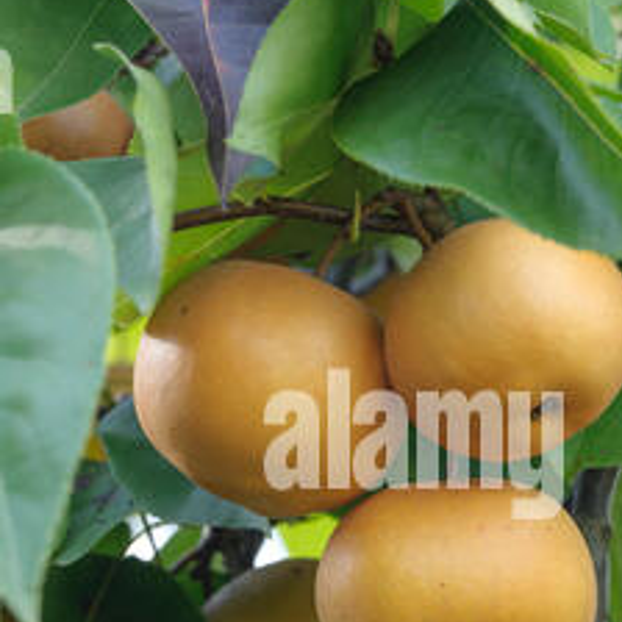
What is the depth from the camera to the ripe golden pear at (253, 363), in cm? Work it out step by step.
Edges: (257, 261), (257, 514)
Actual size across the line of sight ≈ 6.9 cm
Size in the image = 514 - 261 = 253 px
Focal length ≈ 2780 px
Distance = focal length * actual size / size in the image = 2780 * 6.9 / 253 = 75.8 cm
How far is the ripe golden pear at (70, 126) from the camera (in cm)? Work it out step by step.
Edges: (28, 148), (126, 110)
Actual size across the line of sight ≈ 3.4 cm
Size in the image = sqrt((126 - 28)^2 + (148 - 110)^2) = 105 px
Distance = focal length * actual size / size in the image = 2780 * 3.4 / 105 = 90.0 cm
